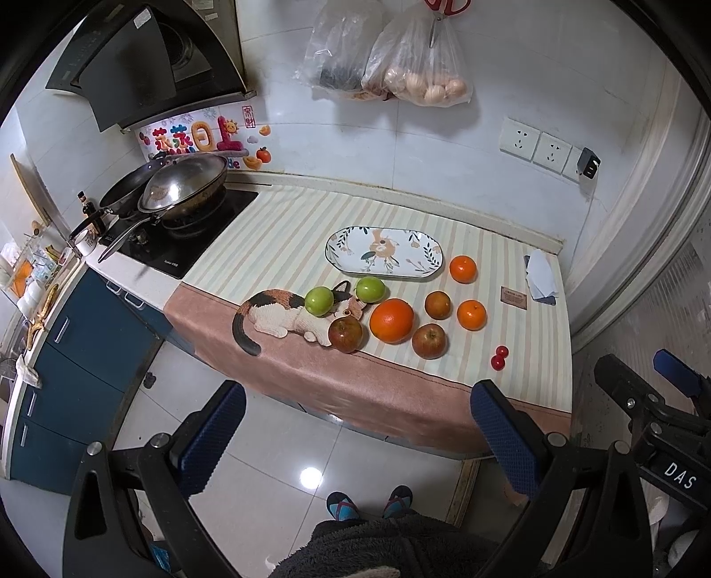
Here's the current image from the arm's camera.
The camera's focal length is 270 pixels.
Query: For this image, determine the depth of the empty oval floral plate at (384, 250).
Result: 64.5 centimeters or so.
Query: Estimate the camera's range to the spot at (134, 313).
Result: Somewhere near 106.7 centimeters.
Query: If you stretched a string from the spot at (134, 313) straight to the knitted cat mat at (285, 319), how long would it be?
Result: My estimate is 113.5 centimeters.
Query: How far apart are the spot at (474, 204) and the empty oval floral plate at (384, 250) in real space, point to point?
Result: Roughly 30.5 centimeters.
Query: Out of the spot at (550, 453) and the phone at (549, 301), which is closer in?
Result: The nearer one is the spot at (550, 453).
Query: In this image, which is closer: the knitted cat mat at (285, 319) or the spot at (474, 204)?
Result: I'd say the knitted cat mat at (285, 319).
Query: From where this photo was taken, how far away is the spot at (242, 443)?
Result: It's 105.5 centimeters away.
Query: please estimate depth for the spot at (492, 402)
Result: The camera is 9.3 centimeters from the spot at (492, 402).
